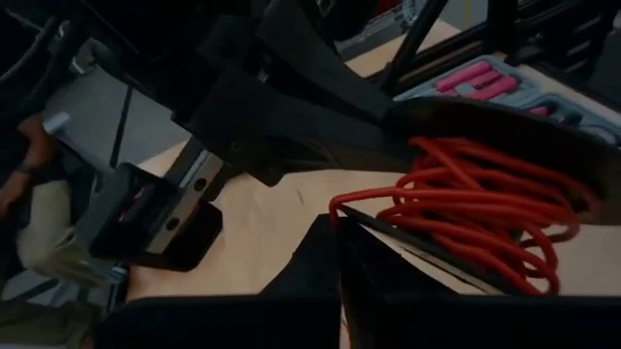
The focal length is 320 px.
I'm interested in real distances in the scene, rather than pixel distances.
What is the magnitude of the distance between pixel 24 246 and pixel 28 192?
10.58 inches

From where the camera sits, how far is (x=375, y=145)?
10.2 cm

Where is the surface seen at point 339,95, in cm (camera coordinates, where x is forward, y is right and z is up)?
(10.9, 0.9, 2.8)

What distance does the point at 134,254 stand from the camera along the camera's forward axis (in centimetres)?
12.5

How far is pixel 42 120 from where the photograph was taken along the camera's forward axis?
1302 mm

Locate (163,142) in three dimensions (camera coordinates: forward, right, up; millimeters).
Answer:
(2316, -1104, 261)

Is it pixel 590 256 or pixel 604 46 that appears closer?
pixel 590 256

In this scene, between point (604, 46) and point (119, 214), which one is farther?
point (604, 46)

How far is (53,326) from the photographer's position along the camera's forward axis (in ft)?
3.92

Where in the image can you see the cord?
(365,195)

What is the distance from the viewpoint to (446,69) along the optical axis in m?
0.53

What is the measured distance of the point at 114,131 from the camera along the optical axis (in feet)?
8.85

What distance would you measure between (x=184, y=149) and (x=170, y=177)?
0.045ft

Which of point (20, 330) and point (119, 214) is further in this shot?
point (20, 330)

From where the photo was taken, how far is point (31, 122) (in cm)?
128.6

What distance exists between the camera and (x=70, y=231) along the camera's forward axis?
1.06 meters

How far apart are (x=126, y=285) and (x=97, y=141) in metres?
2.74

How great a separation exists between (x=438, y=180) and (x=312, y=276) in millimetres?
44
